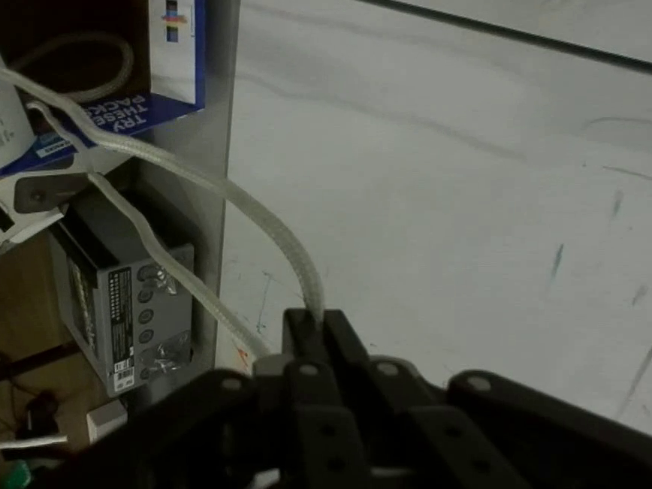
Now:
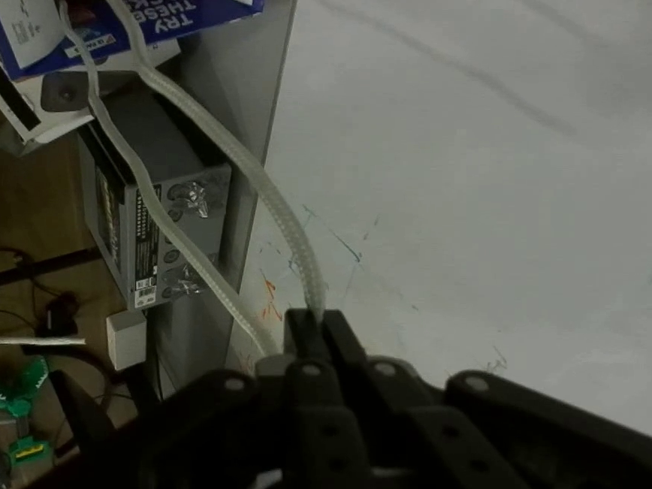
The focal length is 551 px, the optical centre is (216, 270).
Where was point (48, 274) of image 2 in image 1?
[26, 373]
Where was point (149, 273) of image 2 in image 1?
[126, 355]
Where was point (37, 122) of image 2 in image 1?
[11, 223]
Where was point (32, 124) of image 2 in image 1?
[7, 226]
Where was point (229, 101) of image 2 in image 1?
[185, 189]
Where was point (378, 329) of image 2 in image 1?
hidden
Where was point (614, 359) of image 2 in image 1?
[538, 352]
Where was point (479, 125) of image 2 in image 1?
[392, 174]
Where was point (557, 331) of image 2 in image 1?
[489, 338]
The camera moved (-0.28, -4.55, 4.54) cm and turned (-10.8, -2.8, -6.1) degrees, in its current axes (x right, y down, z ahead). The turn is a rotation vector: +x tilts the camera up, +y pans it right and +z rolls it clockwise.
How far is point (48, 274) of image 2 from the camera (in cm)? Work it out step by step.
Match in image 1: (26, 373)
Lens distortion: small
With the camera's turn undone = (26, 373) rotated by (10.8, 2.8, 6.1) degrees = (54, 249)
Disparity in y = 249 − 274 = -25 px
Pixels from centre = 249 − 270 = -21 px
Depth = (focal length × move down − pixels from centre × move ahead) / disparity = (551 × (-4.55) − (-21) × 4.54) / (-25) = (-2507.05 − (-95.34)) / (-25) = -2411.71 / (-25) = 96.5 cm
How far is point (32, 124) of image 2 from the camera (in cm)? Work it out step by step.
Match in image 1: (7, 226)
Lens distortion: small
With the camera's turn undone = (7, 226) rotated by (10.8, 2.8, 6.1) degrees = (42, 99)
Disparity in y = 99 − 124 = -25 px
Pixels from centre = 99 − 270 = -171 px
Depth = (focal length × move down − pixels from centre × move ahead) / disparity = (551 × (-4.55) − (-171) × 4.54) / (-25) = (-2507.05 − (-776.34)) / (-25) = -1730.71 / (-25) = 69.2 cm
